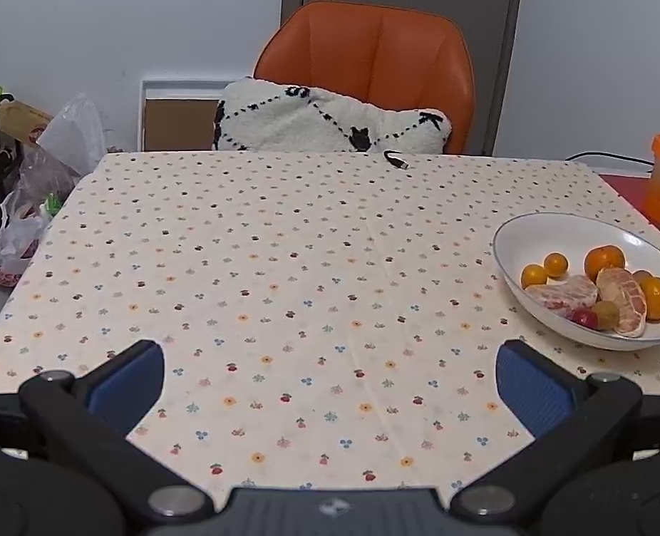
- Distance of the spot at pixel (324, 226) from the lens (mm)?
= 545
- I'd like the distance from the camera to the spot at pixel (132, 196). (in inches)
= 22.1
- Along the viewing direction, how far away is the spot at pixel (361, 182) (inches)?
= 25.2
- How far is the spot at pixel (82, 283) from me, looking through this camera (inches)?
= 16.7
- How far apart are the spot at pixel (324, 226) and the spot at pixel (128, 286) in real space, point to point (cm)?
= 21.1
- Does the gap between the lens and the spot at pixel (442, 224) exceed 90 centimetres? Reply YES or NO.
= NO
